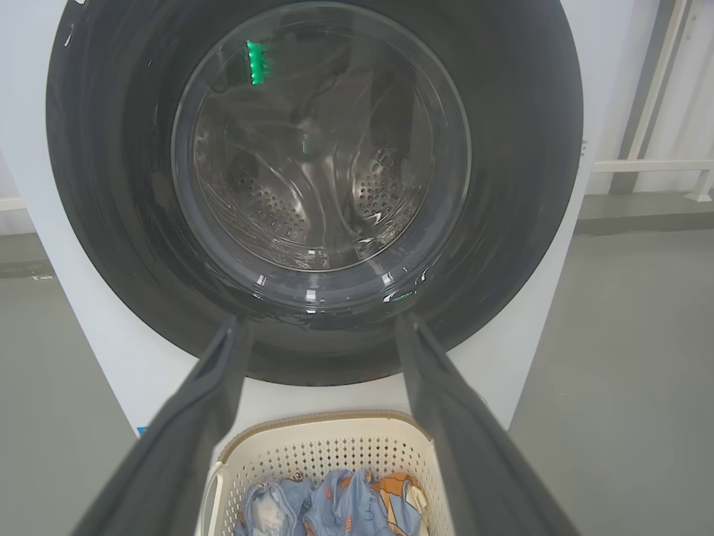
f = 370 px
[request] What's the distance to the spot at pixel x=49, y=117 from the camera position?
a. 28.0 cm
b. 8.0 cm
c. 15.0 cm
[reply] a
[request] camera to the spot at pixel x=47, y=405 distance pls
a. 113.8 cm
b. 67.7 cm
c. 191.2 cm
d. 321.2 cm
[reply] b
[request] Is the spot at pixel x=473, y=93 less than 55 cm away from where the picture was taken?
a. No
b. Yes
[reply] b
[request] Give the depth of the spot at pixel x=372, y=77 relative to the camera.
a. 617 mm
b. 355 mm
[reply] b
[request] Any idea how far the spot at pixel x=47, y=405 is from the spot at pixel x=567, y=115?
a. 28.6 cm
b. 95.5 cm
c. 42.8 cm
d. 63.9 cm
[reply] b
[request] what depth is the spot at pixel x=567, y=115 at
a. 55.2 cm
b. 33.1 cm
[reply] b
